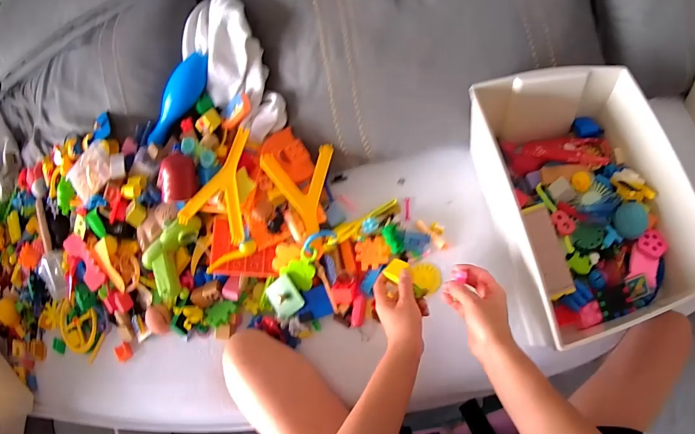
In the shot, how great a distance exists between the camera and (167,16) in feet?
2.092

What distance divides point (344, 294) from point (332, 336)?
73mm

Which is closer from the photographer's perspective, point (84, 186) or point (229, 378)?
point (229, 378)

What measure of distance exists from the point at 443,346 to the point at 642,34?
0.770 metres

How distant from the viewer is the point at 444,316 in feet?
1.866

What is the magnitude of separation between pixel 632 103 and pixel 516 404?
0.522 meters

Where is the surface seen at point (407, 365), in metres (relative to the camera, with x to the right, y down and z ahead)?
(0.070, 0.188, 0.470)

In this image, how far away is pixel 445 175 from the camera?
707 millimetres

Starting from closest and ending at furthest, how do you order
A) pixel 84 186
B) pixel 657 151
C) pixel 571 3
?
pixel 657 151 < pixel 571 3 < pixel 84 186

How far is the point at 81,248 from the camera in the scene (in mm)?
679

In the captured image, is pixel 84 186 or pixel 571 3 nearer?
pixel 571 3

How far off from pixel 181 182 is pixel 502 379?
0.555 m

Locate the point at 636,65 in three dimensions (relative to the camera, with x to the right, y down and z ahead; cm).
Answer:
(62.0, -33.3, 64.1)

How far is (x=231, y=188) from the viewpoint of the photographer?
0.631 metres

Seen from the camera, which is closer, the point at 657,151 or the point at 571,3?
the point at 657,151

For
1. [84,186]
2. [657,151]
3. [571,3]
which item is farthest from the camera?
[84,186]

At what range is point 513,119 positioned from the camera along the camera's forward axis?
2.057ft

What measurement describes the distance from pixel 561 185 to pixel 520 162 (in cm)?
9.6

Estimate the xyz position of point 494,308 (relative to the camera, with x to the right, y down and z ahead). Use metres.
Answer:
(0.174, 0.114, 0.445)

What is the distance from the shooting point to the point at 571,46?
0.606m

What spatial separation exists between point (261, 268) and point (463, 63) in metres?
0.489

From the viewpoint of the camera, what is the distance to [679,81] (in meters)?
0.610

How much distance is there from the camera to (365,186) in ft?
2.405
